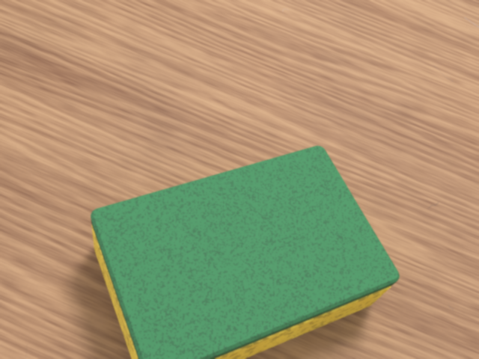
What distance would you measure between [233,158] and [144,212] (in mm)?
68

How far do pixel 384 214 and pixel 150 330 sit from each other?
12.7 cm

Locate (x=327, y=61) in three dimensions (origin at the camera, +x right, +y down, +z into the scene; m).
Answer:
(0.048, -0.064, 0.306)

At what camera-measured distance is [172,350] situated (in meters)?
0.180

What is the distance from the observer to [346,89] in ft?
0.974

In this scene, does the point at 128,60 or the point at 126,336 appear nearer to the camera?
the point at 126,336

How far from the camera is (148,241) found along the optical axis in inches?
7.84

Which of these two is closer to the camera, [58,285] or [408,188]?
[58,285]

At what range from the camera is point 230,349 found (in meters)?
0.185

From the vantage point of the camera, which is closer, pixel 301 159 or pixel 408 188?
pixel 301 159

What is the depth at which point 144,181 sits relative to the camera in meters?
0.246

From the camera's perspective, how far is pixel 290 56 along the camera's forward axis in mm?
303

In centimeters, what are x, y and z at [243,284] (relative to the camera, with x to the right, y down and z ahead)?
(0.1, 3.7, 19.7)

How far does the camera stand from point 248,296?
7.66 inches

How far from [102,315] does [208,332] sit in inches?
1.94

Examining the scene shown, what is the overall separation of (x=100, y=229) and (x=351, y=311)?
10.3 cm

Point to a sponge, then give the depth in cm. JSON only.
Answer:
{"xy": [239, 259], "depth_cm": 20.2}

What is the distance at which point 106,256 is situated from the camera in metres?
0.194
